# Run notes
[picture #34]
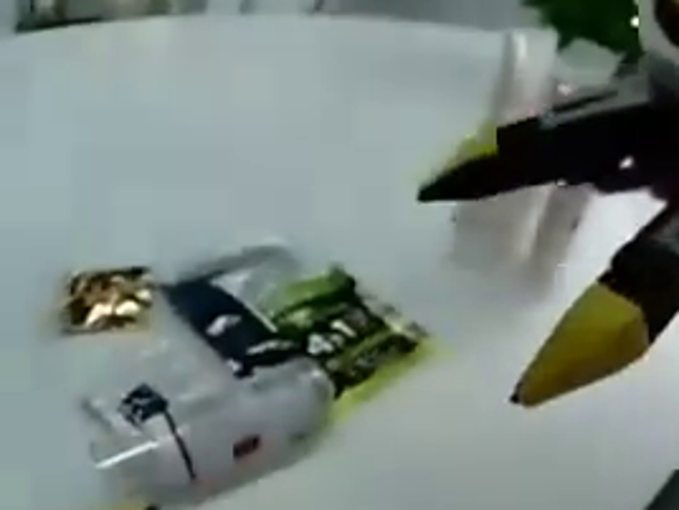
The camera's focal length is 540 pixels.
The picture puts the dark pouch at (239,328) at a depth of 323mm.
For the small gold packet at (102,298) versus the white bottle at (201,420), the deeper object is the small gold packet.
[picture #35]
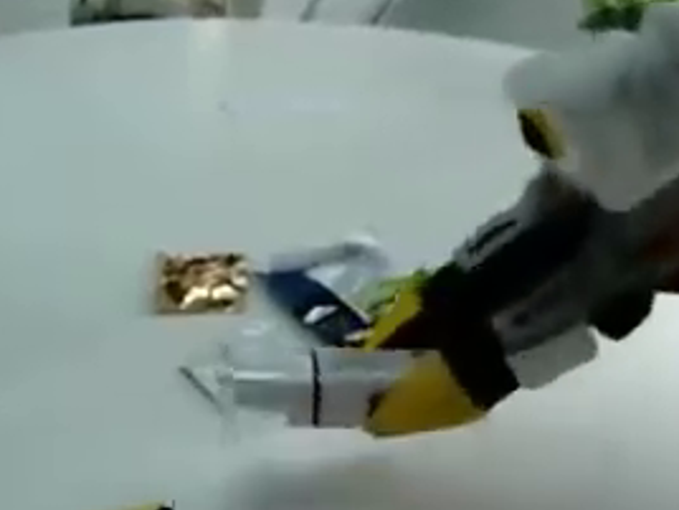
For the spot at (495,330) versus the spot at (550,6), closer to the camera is the spot at (495,330).
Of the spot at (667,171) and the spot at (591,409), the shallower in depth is the spot at (667,171).
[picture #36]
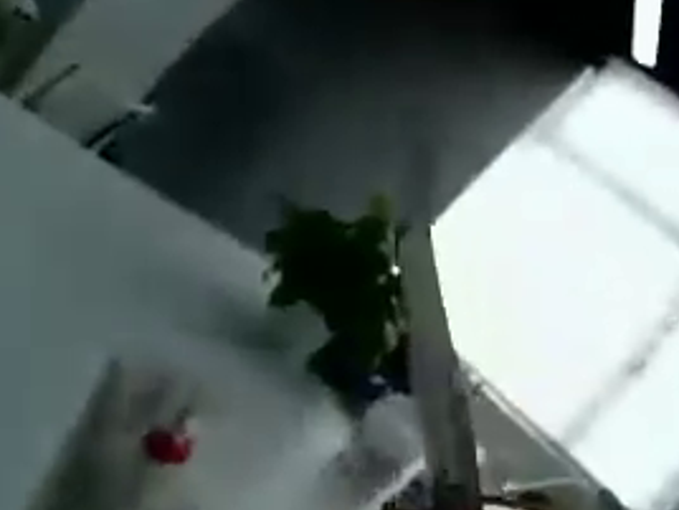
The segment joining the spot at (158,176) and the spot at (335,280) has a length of 2554mm.
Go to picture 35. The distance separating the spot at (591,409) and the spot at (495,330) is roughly 162mm.
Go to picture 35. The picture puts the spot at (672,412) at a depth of 307mm.
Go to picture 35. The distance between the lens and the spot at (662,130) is 149mm.
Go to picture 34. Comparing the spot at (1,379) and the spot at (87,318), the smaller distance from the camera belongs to the spot at (1,379).
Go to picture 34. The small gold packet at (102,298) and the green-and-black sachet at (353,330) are 168mm apart.
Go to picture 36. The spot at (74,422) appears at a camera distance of 455mm.
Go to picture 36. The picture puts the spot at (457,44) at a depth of 2910mm.
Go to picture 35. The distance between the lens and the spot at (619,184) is 162mm.
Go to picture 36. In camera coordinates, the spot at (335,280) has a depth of 1067mm.
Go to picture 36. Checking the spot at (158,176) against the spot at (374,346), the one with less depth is the spot at (374,346).
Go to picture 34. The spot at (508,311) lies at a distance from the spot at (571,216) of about 88mm.
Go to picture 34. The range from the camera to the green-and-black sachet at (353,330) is 335mm.
